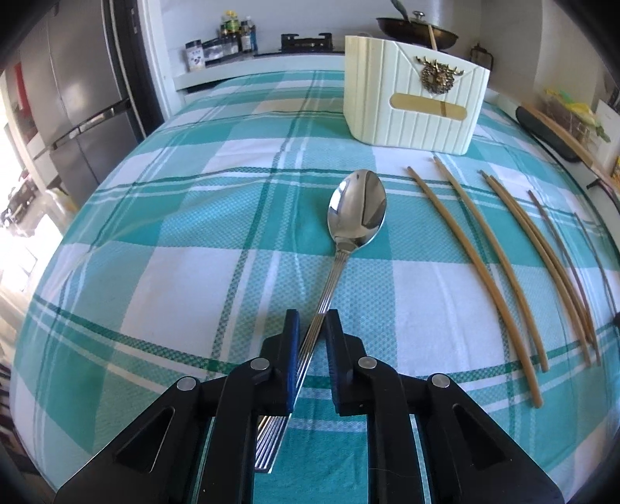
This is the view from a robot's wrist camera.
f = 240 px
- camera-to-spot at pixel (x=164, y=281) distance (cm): 14
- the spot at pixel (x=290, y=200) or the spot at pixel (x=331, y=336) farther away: spot at pixel (x=290, y=200)
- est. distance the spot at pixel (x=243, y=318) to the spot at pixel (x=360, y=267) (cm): 8
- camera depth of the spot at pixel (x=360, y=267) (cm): 15
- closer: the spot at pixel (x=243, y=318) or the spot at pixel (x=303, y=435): spot at pixel (x=303, y=435)
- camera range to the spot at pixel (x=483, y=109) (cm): 41
